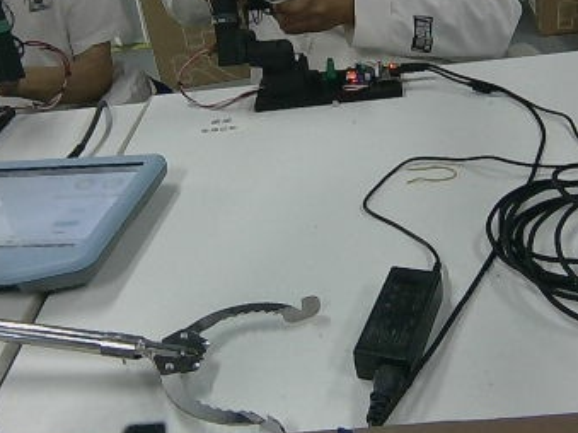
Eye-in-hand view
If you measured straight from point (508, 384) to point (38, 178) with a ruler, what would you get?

I get 25.5 in.

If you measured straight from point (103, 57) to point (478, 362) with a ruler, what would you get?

I get 40.8 in.

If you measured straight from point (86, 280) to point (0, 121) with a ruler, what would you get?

I get 18.4 in.

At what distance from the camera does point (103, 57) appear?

Depth: 57.8 in.

